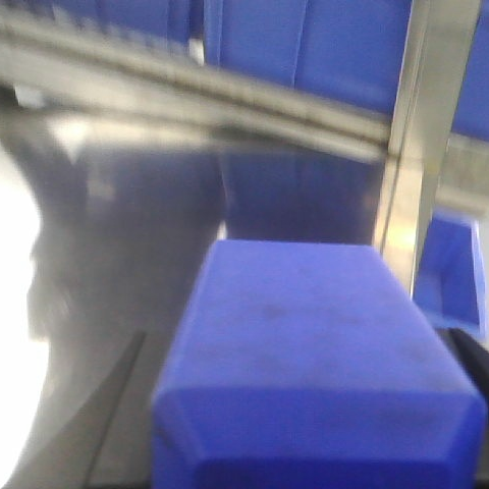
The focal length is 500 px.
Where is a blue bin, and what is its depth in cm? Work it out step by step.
Position in the image: (308, 376)
Edges: (165, 364), (457, 364)
Size in the image = 457 − 165 = 292 px
Real size ≈ 4.3 cm
Distance = focal length × real size / size in the image = 500 × 4.3 / 292 = 7.4 cm
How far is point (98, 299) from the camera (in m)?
0.396
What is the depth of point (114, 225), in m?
0.468
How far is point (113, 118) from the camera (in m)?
0.636
